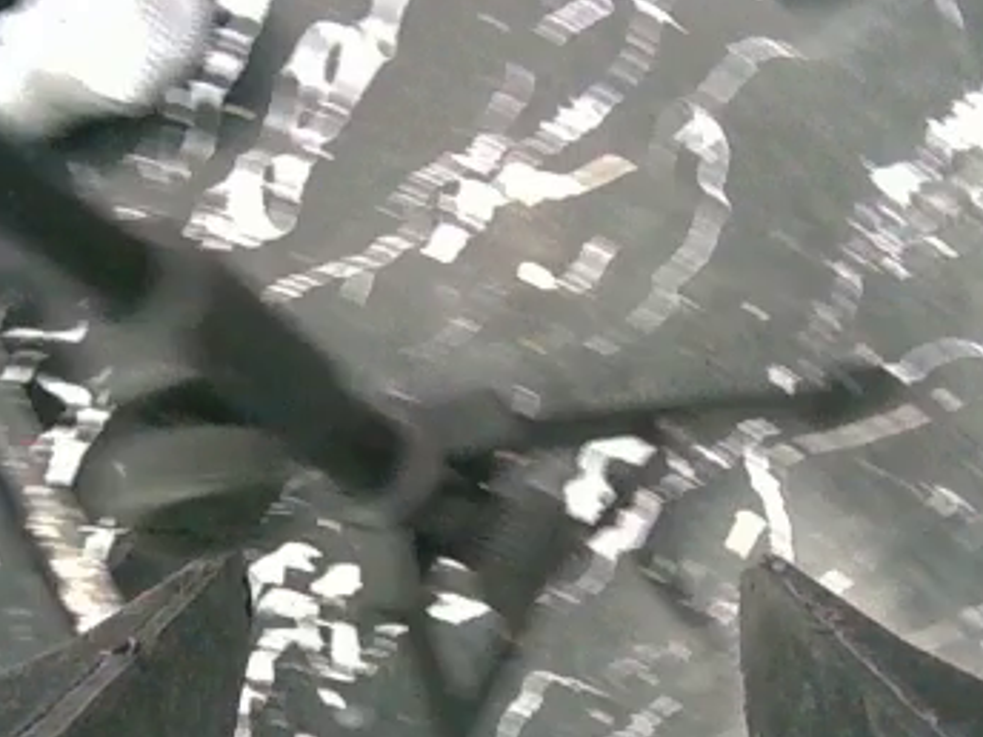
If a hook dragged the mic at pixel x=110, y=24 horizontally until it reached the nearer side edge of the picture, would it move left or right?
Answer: Left
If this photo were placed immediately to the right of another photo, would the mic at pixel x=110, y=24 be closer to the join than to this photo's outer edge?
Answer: Yes
